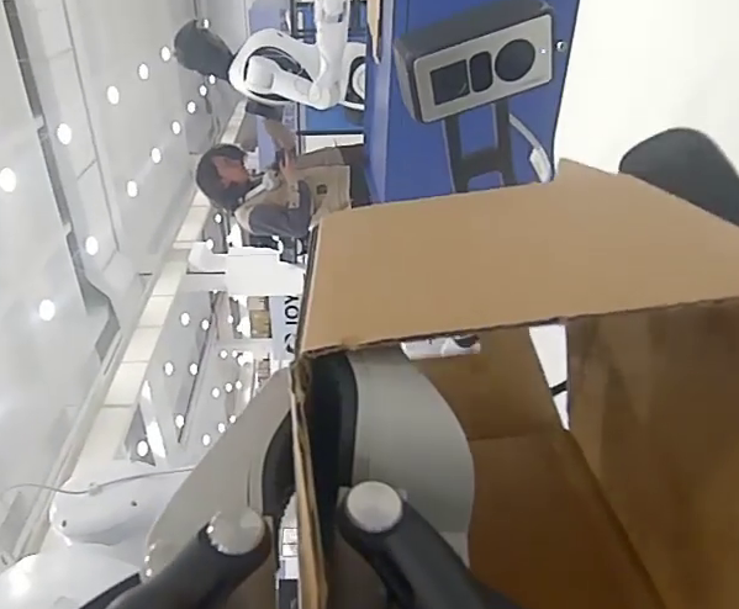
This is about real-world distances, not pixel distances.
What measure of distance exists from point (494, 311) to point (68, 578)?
17.75 inches

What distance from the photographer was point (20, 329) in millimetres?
4715

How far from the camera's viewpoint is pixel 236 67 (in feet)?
7.58

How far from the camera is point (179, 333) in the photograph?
622.9cm

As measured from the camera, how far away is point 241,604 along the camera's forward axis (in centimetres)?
7.8

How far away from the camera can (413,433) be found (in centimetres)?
10.1

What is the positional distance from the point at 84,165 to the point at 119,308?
58.38 inches

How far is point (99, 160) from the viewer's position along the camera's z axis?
5894 millimetres

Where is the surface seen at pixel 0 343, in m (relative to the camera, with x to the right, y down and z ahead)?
(-2.949, 0.296, 4.467)

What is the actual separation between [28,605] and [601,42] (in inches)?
28.08

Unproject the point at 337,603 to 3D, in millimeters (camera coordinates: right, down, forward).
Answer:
(-4, 46, 87)

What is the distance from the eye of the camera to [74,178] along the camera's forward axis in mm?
5592

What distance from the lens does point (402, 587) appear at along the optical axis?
0.251 ft

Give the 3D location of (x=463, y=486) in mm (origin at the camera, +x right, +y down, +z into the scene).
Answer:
(17, 30, 98)

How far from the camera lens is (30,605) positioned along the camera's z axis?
1.232 ft
